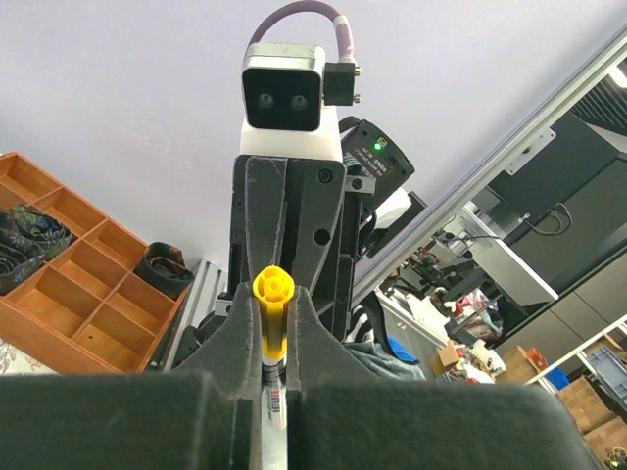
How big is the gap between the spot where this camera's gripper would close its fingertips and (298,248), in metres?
0.058

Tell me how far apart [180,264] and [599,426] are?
152.64 inches

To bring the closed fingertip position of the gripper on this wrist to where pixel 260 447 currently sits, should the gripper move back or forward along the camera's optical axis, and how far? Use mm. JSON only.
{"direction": "back", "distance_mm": 87}

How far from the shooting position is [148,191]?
79.6 cm

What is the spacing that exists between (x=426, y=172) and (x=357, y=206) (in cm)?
59.6

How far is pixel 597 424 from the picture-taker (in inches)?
132.62

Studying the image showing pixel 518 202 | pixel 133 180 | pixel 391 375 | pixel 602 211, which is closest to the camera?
pixel 133 180

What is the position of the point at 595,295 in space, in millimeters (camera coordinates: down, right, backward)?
(591, 2752, -4282)

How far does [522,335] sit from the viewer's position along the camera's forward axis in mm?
4538

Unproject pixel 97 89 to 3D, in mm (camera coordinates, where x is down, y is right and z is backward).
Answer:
(-254, -377, -708)

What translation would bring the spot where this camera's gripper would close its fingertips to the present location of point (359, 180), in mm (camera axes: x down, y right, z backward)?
(-51, 38, -89)

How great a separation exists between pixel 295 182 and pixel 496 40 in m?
0.650

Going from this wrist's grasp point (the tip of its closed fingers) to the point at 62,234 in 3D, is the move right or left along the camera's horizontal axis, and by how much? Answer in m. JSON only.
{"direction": "left", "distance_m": 0.326}

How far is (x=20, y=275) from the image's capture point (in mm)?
456

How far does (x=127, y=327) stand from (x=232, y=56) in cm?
46.9

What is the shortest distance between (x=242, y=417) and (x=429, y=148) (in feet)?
2.582

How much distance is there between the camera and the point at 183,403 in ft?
0.104

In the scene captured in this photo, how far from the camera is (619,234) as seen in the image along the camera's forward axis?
436.4 centimetres

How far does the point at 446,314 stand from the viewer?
1517mm

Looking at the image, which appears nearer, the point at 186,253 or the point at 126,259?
the point at 126,259

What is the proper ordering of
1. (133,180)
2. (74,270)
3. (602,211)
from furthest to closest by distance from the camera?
(602,211), (133,180), (74,270)

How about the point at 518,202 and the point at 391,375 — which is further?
the point at 518,202

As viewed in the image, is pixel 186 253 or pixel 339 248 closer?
pixel 339 248

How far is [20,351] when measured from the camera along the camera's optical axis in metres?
0.458

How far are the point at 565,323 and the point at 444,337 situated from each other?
139.84 inches

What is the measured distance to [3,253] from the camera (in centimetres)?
48.2

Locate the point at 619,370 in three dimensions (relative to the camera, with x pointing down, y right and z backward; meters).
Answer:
(1.088, 2.448, -3.507)
